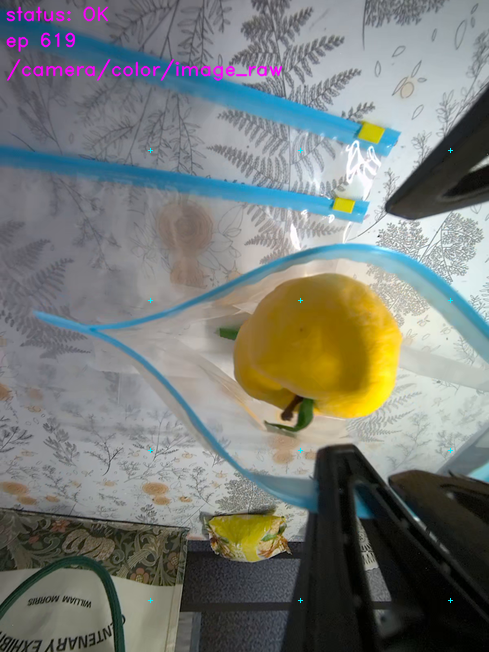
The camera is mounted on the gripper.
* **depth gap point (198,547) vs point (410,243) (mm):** 325
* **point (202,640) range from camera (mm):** 451
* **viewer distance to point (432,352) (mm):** 288
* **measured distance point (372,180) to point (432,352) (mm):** 185
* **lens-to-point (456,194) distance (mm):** 89
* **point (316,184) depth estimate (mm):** 208
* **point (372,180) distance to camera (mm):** 207
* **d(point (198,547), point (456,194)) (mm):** 716
